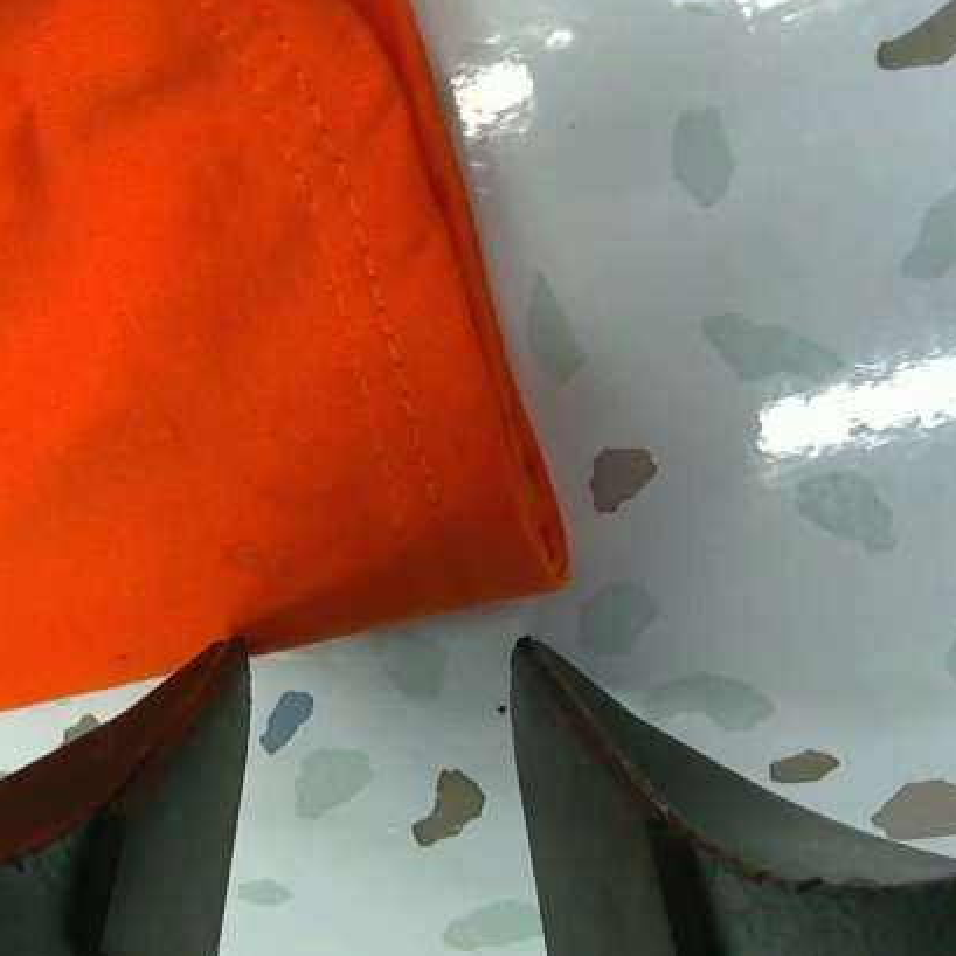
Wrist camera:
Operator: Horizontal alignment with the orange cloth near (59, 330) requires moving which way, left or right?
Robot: Left
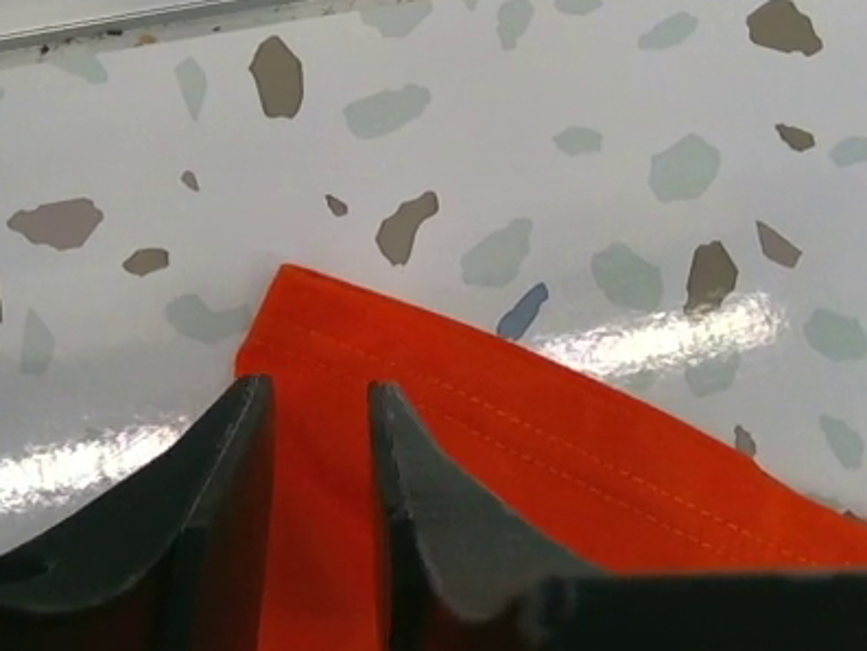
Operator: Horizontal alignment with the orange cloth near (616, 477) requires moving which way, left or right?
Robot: Right
